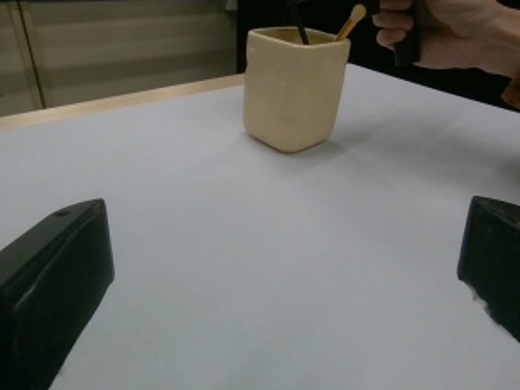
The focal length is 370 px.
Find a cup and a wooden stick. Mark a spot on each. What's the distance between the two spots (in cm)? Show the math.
Cup: pixel (289, 88), depth ≈ 33.9 cm
Wooden stick: pixel (352, 21), depth ≈ 32.9 cm
Gap in the image plane ≈ 8.1 cm
Depth gap = 33.9 − 32.9 = 1.0 cm
Straight-line distance = √(gap in the image plane² + depth gap²) = √(8.1² + 1.0²) = 8.2 cm
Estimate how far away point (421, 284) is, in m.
0.239
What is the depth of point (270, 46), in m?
0.335
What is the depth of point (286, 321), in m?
0.207
